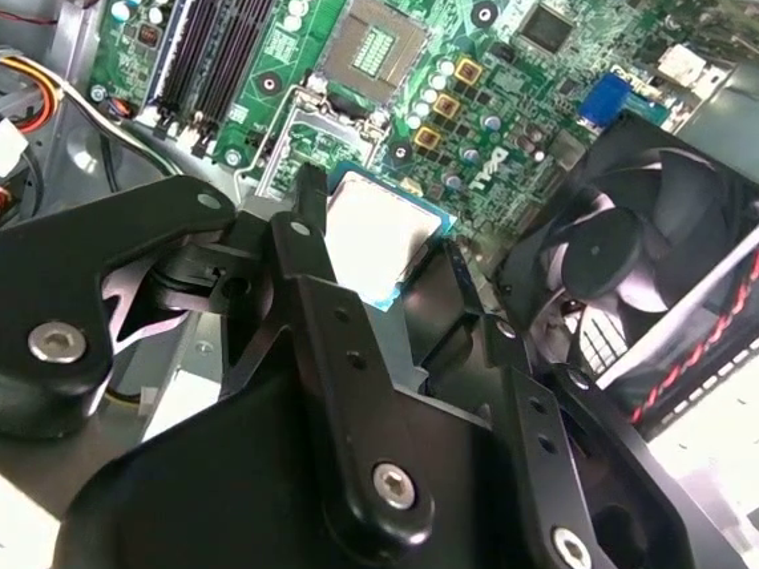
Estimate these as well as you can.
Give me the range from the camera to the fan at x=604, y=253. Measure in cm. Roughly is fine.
It's about 19 centimetres away.
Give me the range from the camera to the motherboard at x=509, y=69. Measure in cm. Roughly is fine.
It's about 25 centimetres away.
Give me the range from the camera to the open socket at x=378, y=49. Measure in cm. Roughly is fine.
It's about 25 centimetres away.
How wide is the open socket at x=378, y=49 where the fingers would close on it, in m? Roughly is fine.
Roughly 0.04 metres.
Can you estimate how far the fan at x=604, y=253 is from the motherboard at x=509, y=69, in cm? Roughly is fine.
Just about 11 centimetres.
